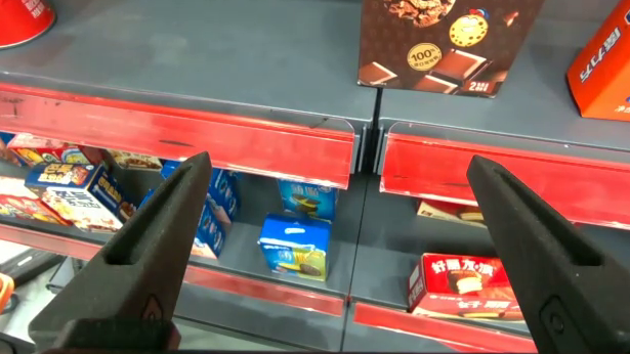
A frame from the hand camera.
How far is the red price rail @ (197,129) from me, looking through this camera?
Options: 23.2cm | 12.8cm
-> 23.2cm
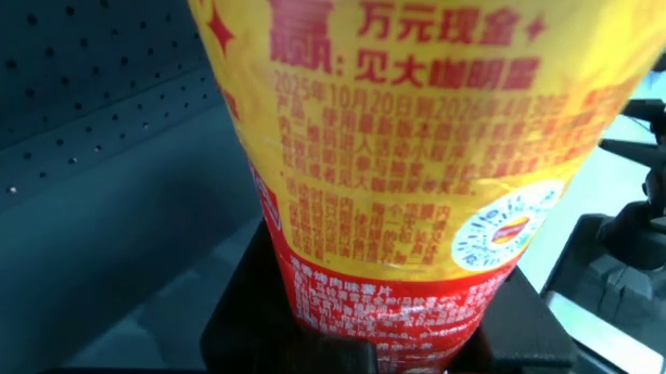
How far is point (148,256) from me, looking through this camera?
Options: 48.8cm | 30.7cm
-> 30.7cm
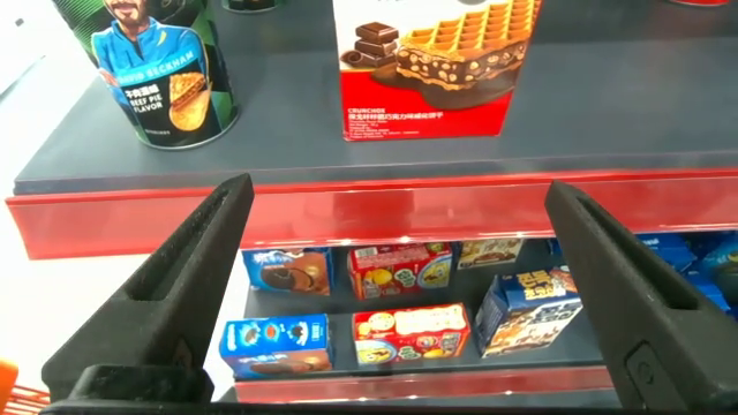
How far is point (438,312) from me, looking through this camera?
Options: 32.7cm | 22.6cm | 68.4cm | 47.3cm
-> 47.3cm
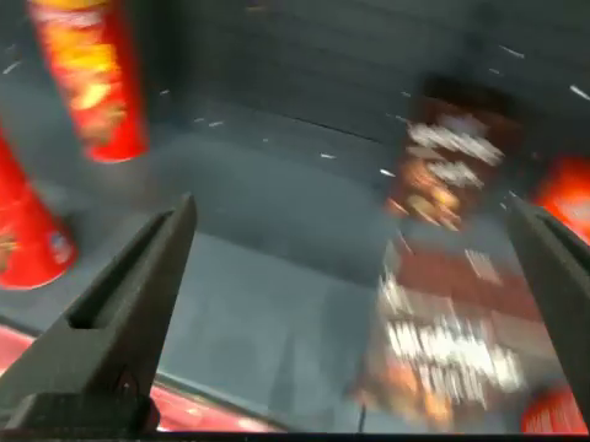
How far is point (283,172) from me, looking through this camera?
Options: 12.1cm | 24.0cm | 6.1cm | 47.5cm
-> 47.5cm
